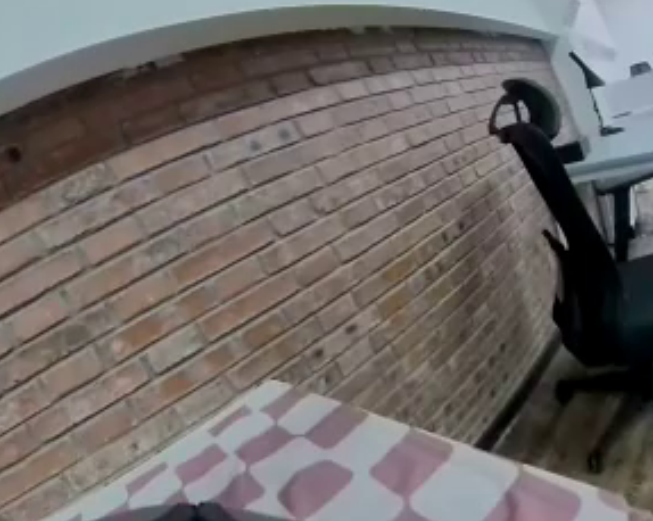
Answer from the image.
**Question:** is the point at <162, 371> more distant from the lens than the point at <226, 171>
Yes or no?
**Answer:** no

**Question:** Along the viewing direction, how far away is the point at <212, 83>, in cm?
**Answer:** about 70.7 cm

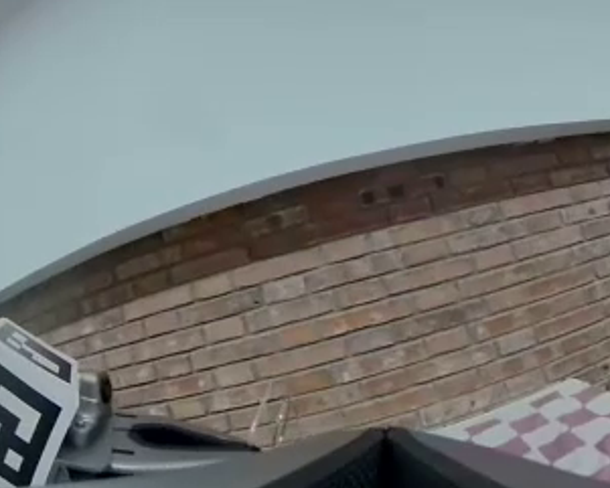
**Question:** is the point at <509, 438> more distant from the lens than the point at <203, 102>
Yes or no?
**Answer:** no

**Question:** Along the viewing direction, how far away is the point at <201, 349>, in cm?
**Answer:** about 79.3 cm

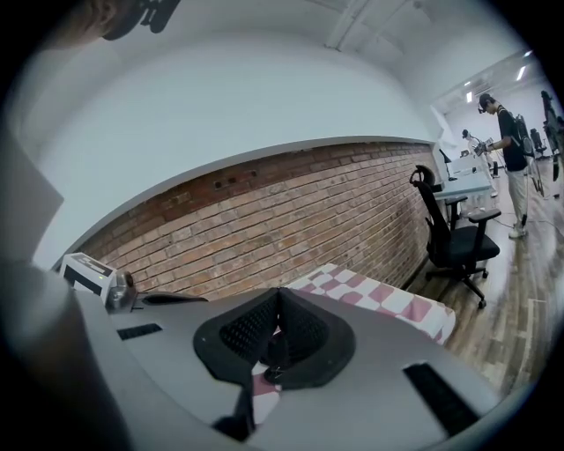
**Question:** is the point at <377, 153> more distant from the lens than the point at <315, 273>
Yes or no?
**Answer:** yes

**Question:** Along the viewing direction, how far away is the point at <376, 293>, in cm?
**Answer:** about 36.4 cm

